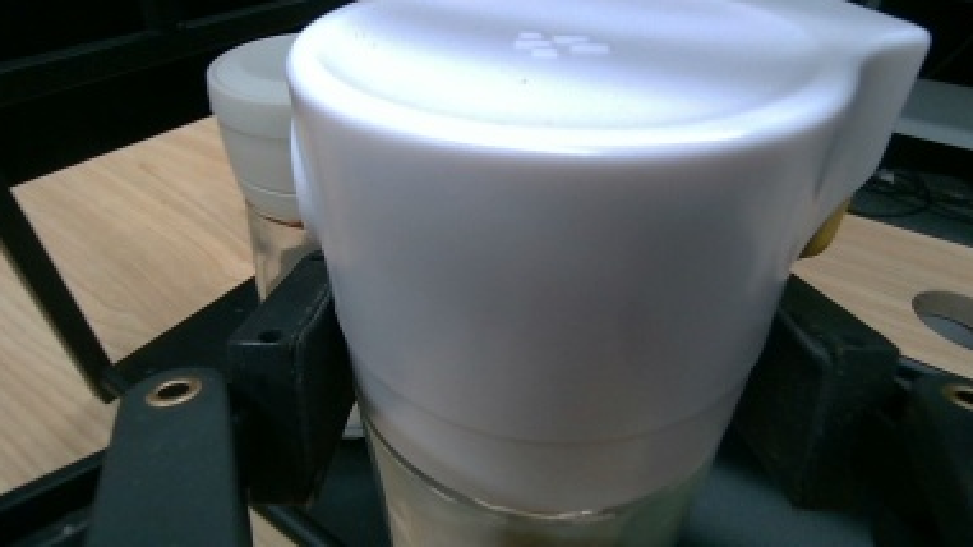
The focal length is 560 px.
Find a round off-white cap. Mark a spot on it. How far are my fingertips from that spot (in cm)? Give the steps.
Where the fingertips would meet: pixel (528, 272), depth ≈ 11.2 cm
Round off-white cap: pixel (246, 72), depth ≈ 14.3 cm
Ahead = object depth - fingertip depth = 14.3 - 11.2 = 3.1 cm
Right of the fingertips ≈ -7.0 cm
Down from the fingertips ≈ -5.0 cm
Distance = √(ahead² + right² + down²) = √(3.1² + (-7.0)² + (-5.0)²) = 9.1 cm
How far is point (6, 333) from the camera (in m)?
0.267
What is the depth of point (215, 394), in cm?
6.3
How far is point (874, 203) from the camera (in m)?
1.581
